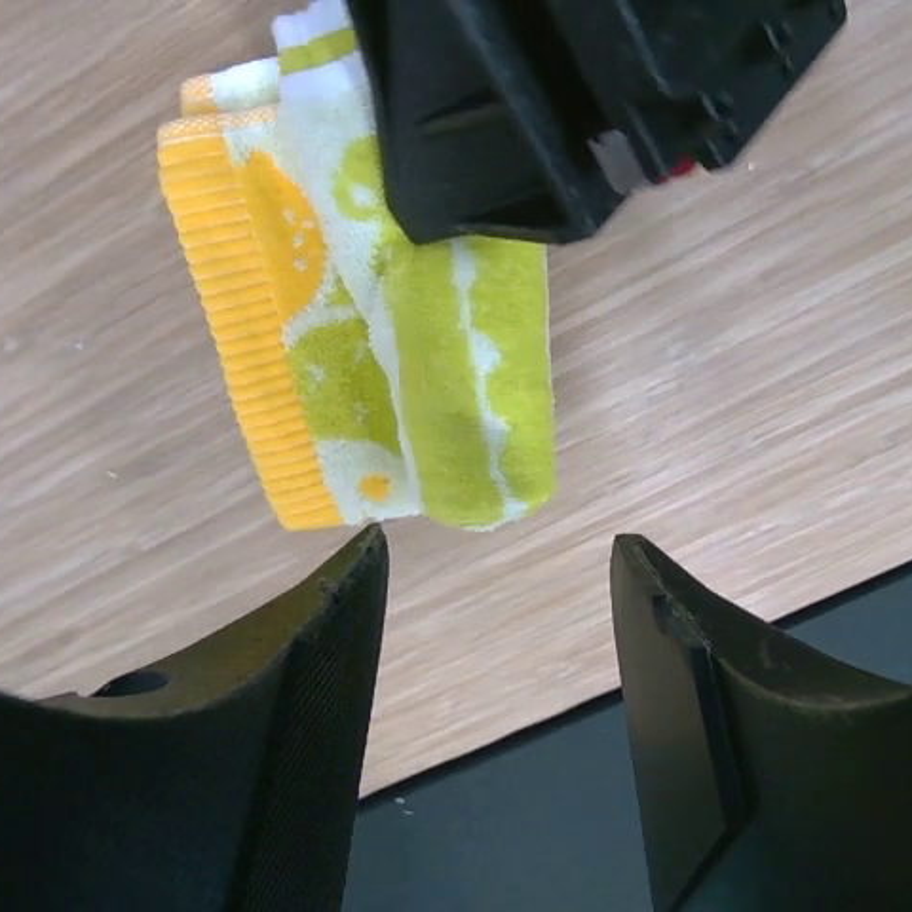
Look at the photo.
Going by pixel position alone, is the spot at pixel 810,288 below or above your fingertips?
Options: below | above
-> above
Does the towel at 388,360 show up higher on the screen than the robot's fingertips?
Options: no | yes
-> yes
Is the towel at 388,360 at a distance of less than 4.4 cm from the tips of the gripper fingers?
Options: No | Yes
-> No
